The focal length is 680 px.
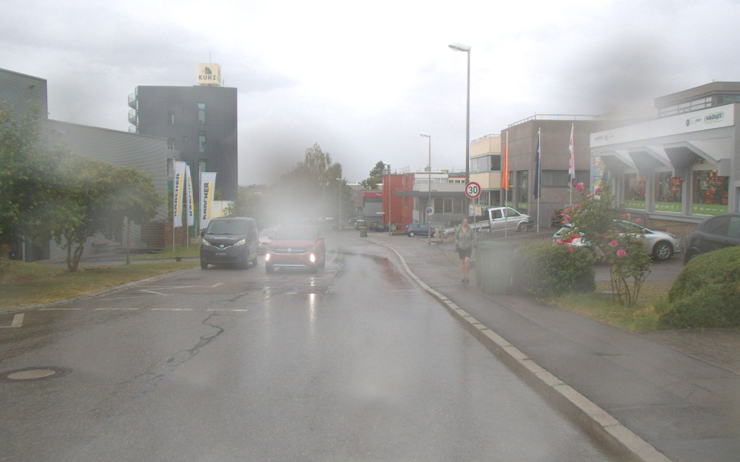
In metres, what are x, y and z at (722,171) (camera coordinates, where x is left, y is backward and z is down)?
(-13.41, -25.54, -2.16)

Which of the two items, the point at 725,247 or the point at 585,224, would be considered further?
the point at 585,224

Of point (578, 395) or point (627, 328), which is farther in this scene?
point (627, 328)

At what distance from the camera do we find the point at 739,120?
25.2 meters

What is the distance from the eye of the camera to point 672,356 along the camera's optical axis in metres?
7.28

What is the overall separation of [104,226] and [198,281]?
6183 millimetres

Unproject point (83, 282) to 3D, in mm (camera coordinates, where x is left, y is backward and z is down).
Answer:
(7268, -17199, 1252)

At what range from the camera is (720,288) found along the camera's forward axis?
919 centimetres

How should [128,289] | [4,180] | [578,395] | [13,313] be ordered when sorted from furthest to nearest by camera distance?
[128,289], [4,180], [13,313], [578,395]

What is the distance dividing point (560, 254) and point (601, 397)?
789 cm

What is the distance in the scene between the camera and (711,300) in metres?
9.06

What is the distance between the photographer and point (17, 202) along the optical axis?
13846 mm

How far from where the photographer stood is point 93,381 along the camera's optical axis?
266 inches

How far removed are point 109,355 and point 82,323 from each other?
2864 mm

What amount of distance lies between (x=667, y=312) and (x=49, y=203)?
458 inches

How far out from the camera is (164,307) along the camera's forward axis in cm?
1274

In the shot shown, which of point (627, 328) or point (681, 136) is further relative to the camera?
point (681, 136)

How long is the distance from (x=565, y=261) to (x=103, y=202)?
42.7ft

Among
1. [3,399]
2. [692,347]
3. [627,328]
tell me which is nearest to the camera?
[3,399]

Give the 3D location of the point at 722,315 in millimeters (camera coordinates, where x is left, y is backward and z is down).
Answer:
(-4745, -9043, 1079)

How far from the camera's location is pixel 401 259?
30828mm

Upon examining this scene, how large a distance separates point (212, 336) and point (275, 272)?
12.9 meters

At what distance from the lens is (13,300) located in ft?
43.8
